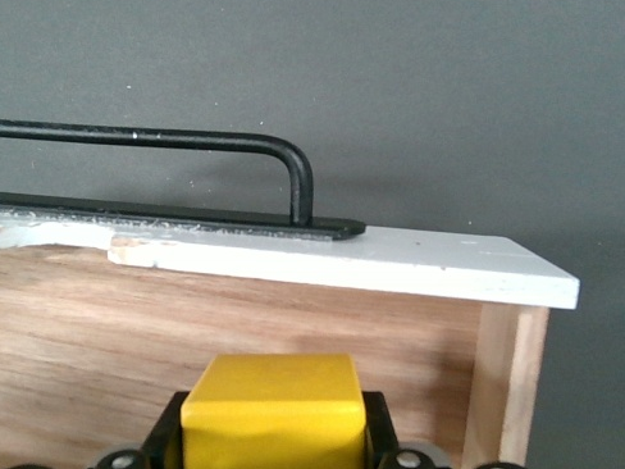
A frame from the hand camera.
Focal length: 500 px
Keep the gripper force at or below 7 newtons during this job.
> Which is the more distant of point column 525, row 18 and the yellow block at column 270, row 433? Answer in a sentence.
Out of point column 525, row 18 and the yellow block at column 270, row 433, the one further from the camera is point column 525, row 18.
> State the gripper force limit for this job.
The gripper force limit is 7 newtons.
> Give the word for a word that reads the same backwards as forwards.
Palindrome
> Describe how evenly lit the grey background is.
Fairly even, slightly dim, with soft shadows
> Please estimate how far point column 553, row 297 lies from the yellow block at column 270, row 433. Answer in a sentence.
Point column 553, row 297 and the yellow block at column 270, row 433 are 8.9cm apart.
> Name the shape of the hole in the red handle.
The handle is black, not red.
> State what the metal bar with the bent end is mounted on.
The white-painted wooden edge
> Compare the depth of point column 32, row 64 and point column 256, row 377. Which is farther? Answer in a sentence.
Looking at point column 32, row 64 and point column 256, row 377, the one further back is point column 32, row 64.
